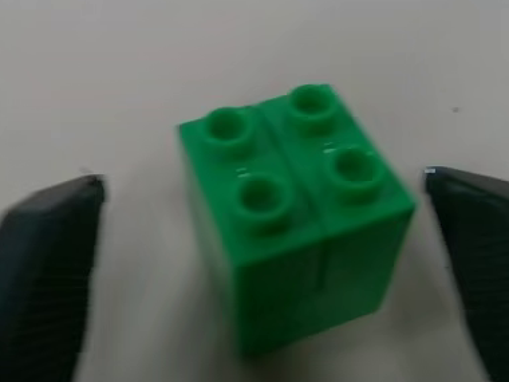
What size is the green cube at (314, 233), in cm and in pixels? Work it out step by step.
True size ~ 4.7 cm
Opposite edges: (277, 96), (339, 324)
Size in the image = sqrt((339 - 277)**2 + (324 - 96)**2) = 236 px
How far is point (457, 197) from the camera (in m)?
0.092
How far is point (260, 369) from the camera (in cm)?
10.2
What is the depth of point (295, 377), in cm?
10.1
